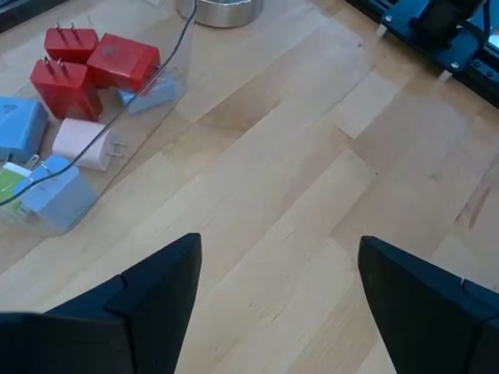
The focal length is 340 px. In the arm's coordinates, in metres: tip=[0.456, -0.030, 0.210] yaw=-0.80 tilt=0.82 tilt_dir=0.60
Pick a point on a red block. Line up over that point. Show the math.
Red block: at (125, 60)
Spot straight below the gripper: (217, 316)
Offset right in the picture: about -0.104 m
Offset up in the picture: about 0.224 m
Picture right, in the arm's axes = (cos(yaw), sin(yaw)) = (cos(-0.80), sin(-0.80)) = (0.697, -0.717)
Picture up, in the arm's axes = (-sin(yaw), cos(yaw)) = (0.717, 0.697)
Move = offset right * picture right + offset up * picture up = -0.104 * (0.697, -0.717) + 0.224 * (0.717, 0.697) = (0.088, 0.231) m
Target = tip + move = (0.456, -0.030) + (0.088, 0.231) = (0.544, 0.201) m
Length of the move = sqrt(0.088^2 + 0.231^2) = 0.247 m
Lined up before moving (within 0.02 m)? 0.247 >= 0.02, so no
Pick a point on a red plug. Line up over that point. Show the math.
Red plug: at (60, 78)
Spot straight below the gripper: (217, 316)
Offset right in the picture: about -0.157 m
Offset up in the picture: about 0.196 m
Picture right, in the arm's axes = (cos(yaw), sin(yaw)) = (cos(-0.80), sin(-0.80)) = (0.697, -0.717)
Picture up, in the arm's axes = (-sin(yaw), cos(yaw)) = (0.717, 0.697)
Move = offset right * picture right + offset up * picture up = -0.157 * (0.697, -0.717) + 0.196 * (0.717, 0.697) = (0.031, 0.249) m
Target = tip + move = (0.456, -0.030) + (0.031, 0.249) = (0.487, 0.219) m
Length of the move = sqrt(0.031^2 + 0.249^2) = 0.251 m
Lined up before moving (within 0.02 m)? 0.251 >= 0.02, so no
